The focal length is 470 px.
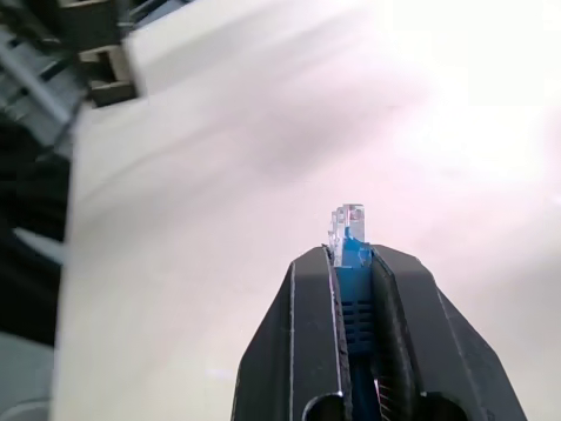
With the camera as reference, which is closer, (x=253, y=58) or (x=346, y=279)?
(x=346, y=279)

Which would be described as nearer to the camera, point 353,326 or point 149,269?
point 353,326

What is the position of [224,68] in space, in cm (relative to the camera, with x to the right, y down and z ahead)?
(-4.9, -12.5, 42.2)

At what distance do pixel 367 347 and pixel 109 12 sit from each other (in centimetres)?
13.6

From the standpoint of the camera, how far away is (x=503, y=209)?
0.685ft

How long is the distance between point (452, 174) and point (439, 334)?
18.5cm

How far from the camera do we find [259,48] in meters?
0.417

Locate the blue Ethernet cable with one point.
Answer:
[351,264]

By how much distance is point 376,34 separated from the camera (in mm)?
351

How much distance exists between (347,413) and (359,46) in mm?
334

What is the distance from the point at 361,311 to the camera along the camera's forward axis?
3.16 inches

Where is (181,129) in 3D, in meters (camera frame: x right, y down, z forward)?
(-0.079, -0.064, 0.383)

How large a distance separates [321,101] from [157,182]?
13.3 centimetres

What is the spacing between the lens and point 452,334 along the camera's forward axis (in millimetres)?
66

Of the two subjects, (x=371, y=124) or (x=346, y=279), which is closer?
(x=346, y=279)

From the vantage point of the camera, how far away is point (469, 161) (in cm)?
23.5

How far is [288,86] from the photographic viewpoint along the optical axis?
0.357m

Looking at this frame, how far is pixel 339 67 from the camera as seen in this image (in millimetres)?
344
